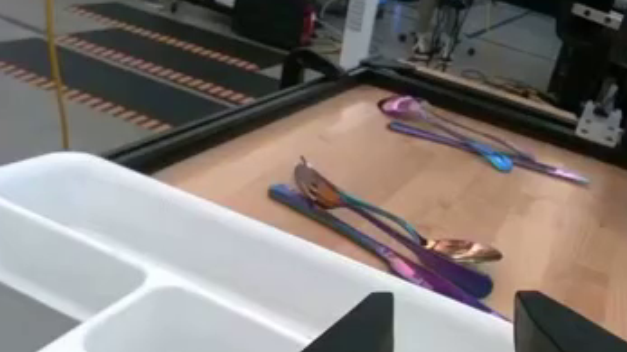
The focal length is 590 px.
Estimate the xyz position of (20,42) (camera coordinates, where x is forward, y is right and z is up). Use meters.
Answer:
(3.416, -1.512, 0.693)

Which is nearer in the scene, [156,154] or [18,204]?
[18,204]

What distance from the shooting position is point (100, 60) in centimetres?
337.1

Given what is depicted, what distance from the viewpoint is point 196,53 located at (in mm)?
3752

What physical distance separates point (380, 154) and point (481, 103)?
0.760 ft

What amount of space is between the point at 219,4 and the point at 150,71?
1419 mm

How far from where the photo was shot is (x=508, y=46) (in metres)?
4.777

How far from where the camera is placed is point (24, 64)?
3142 mm

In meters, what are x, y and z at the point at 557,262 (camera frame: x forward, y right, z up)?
(0.432, 0.191, -0.068)

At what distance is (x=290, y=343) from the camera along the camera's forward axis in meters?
0.255

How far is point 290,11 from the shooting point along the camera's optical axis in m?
4.064

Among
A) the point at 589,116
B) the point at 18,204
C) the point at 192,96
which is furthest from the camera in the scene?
the point at 192,96

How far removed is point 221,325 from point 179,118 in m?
2.624

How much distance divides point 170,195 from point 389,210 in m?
0.190

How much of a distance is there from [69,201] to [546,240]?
1.144 feet

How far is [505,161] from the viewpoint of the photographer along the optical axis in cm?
60.0

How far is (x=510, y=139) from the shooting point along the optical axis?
67.5cm

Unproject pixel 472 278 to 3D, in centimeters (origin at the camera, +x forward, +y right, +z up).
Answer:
(38.5, 10.9, -7.0)

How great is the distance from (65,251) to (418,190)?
0.299 m

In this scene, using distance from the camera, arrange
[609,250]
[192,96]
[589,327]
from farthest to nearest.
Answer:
1. [192,96]
2. [609,250]
3. [589,327]

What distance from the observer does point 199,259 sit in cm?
34.5

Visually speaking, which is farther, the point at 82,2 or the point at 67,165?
the point at 82,2
